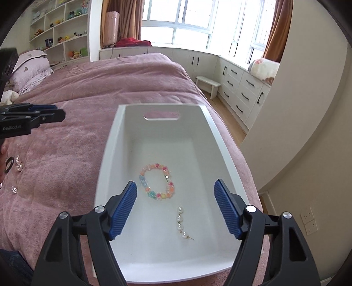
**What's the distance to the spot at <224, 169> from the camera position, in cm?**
18.3 centimetres.

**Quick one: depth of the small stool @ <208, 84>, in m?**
1.776 metres.

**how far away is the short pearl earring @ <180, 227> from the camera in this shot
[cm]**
20.4 centimetres.

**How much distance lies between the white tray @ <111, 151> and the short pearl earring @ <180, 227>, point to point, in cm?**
16.6 centimetres.

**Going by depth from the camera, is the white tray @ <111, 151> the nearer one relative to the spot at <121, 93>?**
Yep.

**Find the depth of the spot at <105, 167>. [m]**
0.156 metres.

